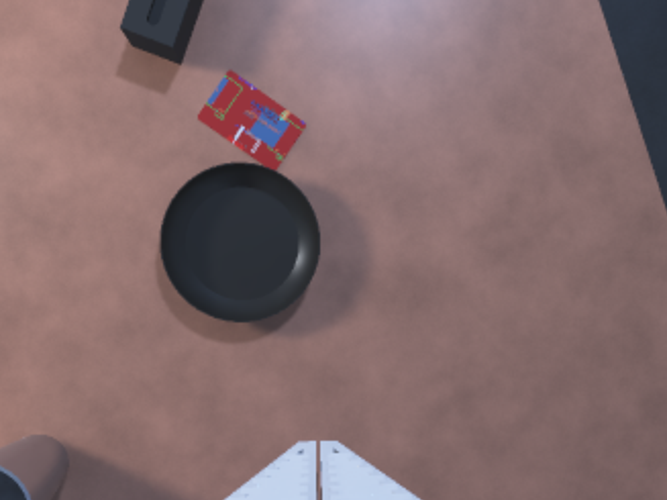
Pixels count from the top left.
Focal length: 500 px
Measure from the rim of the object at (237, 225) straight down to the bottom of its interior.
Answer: 0.021 m
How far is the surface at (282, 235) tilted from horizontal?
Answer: 0°
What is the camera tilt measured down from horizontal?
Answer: 83°
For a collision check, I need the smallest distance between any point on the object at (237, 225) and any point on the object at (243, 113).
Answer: 0.014 m
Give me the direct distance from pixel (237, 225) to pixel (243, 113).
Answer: 0.103 m
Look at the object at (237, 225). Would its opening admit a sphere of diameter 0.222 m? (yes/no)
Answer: No
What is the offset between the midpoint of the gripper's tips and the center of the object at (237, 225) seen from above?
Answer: 0.077 m
